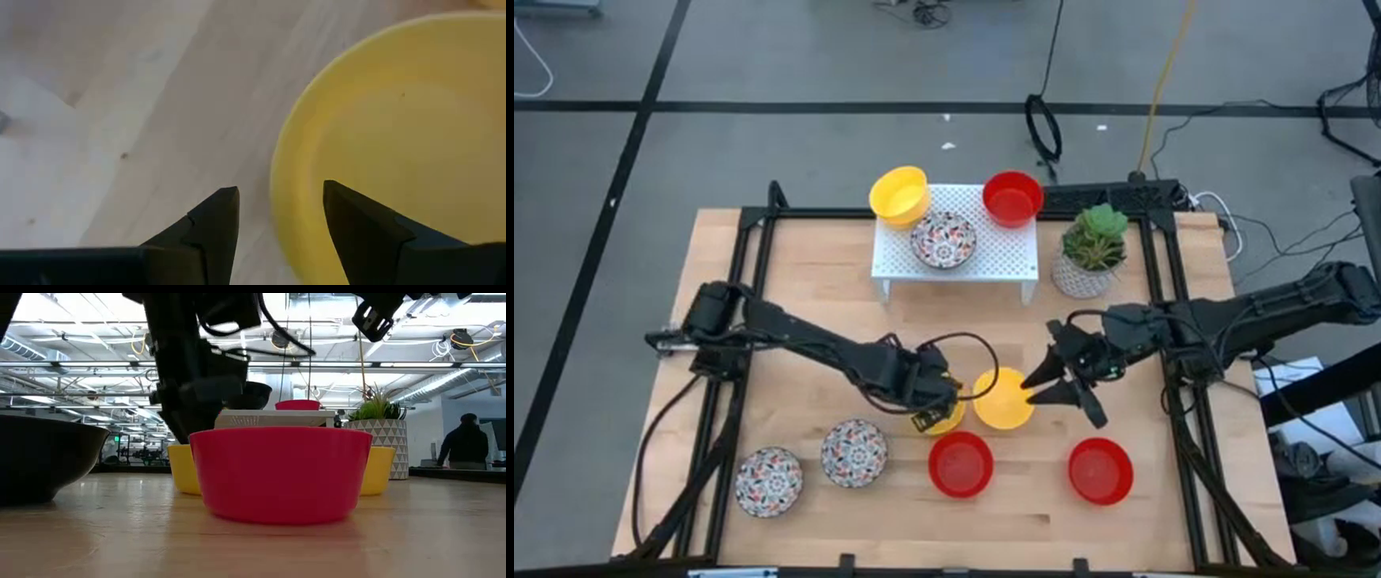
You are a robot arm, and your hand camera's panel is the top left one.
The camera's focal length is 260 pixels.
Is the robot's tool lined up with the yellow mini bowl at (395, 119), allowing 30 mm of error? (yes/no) No.
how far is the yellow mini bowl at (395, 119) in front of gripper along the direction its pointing Approximately 0.037 m.
